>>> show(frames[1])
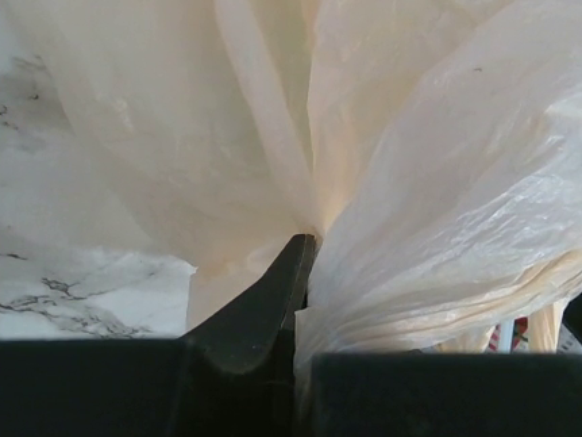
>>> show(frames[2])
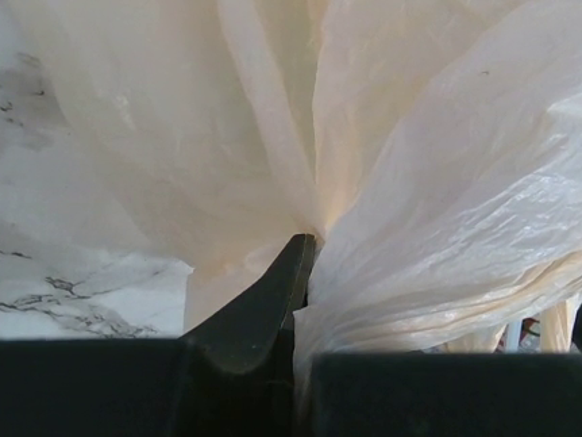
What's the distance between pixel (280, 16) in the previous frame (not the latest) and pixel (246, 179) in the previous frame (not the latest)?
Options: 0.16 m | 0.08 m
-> 0.08 m
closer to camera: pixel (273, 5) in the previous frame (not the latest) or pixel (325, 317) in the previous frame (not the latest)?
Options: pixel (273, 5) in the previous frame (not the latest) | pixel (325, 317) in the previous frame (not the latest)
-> pixel (325, 317) in the previous frame (not the latest)
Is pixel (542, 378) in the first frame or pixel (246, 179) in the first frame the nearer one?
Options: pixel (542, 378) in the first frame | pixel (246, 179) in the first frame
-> pixel (542, 378) in the first frame
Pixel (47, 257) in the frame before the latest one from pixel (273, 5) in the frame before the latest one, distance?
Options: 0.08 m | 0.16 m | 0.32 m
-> 0.16 m
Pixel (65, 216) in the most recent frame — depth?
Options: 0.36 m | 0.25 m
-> 0.25 m
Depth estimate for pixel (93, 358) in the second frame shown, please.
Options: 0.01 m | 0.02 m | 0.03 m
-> 0.03 m
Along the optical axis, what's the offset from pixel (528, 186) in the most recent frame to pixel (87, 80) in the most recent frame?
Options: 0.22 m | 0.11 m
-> 0.11 m
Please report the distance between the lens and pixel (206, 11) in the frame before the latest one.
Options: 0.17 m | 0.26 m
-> 0.26 m
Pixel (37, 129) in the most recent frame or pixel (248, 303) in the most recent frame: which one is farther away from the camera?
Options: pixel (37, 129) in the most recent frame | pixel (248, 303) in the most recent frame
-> pixel (37, 129) in the most recent frame
